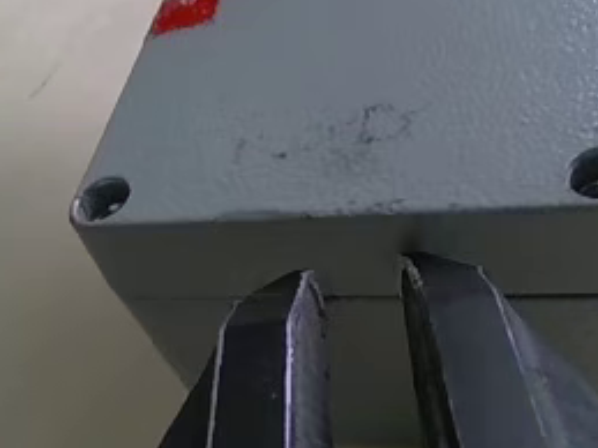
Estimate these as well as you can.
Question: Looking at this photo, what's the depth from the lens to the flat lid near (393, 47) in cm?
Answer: 11.8

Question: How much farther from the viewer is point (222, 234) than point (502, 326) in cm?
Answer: 2.2

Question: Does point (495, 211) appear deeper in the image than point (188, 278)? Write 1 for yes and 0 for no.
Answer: 0

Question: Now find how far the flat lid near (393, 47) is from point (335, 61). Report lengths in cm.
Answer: 0.8

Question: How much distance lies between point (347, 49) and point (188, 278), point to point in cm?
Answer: 3.7

